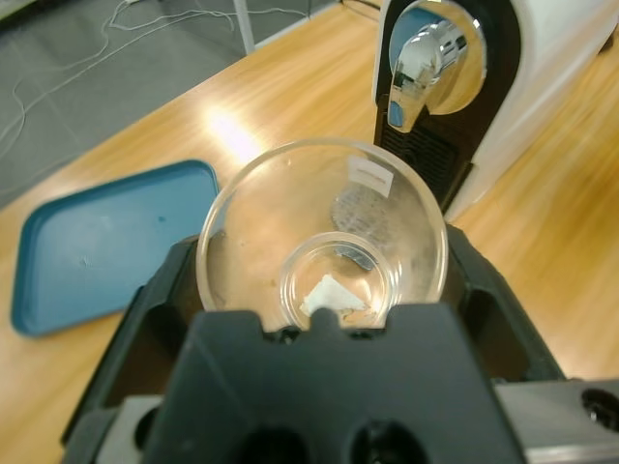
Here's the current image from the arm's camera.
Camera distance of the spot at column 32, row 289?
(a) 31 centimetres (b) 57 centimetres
a

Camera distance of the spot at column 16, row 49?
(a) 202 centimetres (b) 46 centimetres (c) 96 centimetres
a

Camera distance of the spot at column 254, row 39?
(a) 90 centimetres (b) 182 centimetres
b

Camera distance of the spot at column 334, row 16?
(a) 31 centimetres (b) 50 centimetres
b

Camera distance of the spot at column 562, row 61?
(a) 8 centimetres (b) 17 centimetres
b

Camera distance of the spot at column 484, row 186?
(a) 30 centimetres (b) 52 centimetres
a

